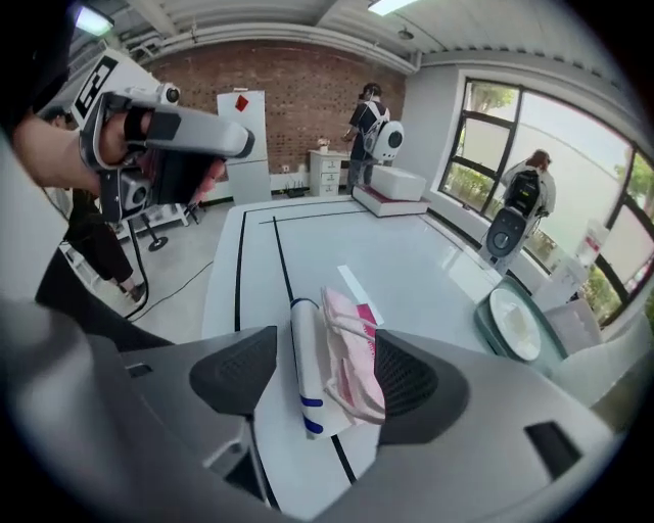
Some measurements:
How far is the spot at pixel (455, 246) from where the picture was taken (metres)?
0.331
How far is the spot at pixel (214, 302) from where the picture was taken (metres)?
0.189
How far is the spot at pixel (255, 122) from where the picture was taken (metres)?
1.369
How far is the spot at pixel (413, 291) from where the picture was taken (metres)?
0.226
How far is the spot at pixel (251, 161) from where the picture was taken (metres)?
1.689
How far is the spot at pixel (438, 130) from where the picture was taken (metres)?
1.782
